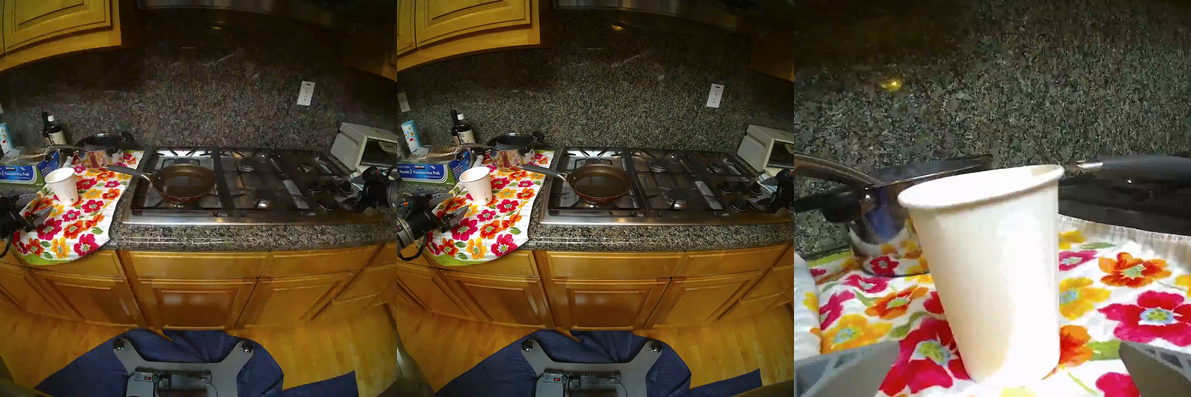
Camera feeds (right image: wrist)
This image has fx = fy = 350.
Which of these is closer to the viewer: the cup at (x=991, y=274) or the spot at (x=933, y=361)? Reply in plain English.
Looking at the cup at (x=991, y=274) and the spot at (x=933, y=361), the camera sits closer to the cup at (x=991, y=274).
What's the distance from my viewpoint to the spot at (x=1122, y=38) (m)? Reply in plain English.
Seen from the camera, the spot at (x=1122, y=38) lies at a depth of 0.796 m.
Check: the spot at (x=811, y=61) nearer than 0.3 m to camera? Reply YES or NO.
NO
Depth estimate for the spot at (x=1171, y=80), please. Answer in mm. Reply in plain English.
Relative to the camera, the spot at (x=1171, y=80) sits at a depth of 878 mm.
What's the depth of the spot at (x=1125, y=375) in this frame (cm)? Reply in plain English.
Looking through the camera, the spot at (x=1125, y=375) is about 16.2 cm away.
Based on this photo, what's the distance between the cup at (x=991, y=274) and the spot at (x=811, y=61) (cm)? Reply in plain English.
The distance separating the cup at (x=991, y=274) and the spot at (x=811, y=61) is roughly 54.9 cm.
